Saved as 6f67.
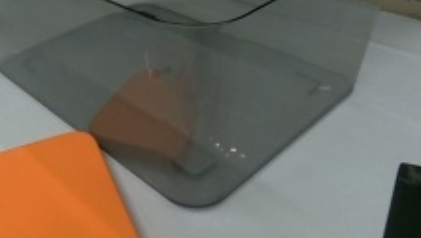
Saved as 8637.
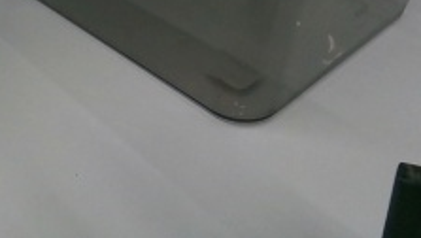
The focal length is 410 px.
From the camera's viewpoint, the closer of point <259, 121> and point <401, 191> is point <401, 191>.
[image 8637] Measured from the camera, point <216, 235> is 15.0 centimetres away.
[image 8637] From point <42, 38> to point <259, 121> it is 13.6 centimetres.
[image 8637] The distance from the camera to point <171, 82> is 21.0 centimetres.
